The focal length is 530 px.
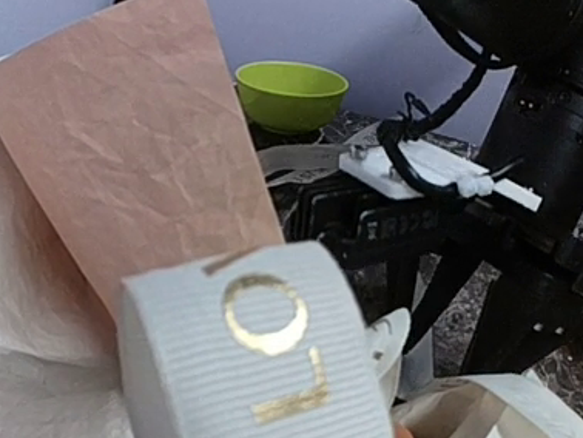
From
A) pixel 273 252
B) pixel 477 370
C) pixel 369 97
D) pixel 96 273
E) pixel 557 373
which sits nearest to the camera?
pixel 273 252

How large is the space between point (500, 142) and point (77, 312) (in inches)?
7.11

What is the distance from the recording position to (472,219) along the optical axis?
0.21 meters

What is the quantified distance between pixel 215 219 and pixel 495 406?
0.10m

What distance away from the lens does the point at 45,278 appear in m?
0.14

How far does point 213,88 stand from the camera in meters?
0.10

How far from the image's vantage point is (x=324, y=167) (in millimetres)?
450

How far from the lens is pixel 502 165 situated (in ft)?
0.71

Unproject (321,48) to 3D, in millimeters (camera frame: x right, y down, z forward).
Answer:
(38, -222, 665)

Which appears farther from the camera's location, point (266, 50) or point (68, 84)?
point (266, 50)

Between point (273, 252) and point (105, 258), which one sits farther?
point (105, 258)

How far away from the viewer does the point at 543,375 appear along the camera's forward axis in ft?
0.91

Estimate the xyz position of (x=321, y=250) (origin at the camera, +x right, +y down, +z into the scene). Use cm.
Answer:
(0.4, 0.4, 6.5)

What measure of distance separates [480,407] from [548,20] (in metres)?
0.14

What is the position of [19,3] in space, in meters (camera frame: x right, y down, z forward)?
(-0.312, -0.252, 0.523)

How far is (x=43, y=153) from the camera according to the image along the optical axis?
0.11 m

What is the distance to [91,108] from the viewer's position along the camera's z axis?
100 mm

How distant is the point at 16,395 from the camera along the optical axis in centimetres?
12.7

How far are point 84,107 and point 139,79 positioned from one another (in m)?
0.01

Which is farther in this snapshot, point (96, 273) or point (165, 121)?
point (96, 273)

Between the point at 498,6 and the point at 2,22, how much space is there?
1.777 ft

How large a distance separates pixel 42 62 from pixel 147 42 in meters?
0.03

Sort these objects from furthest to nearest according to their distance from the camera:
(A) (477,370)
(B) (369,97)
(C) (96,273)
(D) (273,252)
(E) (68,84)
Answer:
(B) (369,97), (A) (477,370), (C) (96,273), (E) (68,84), (D) (273,252)
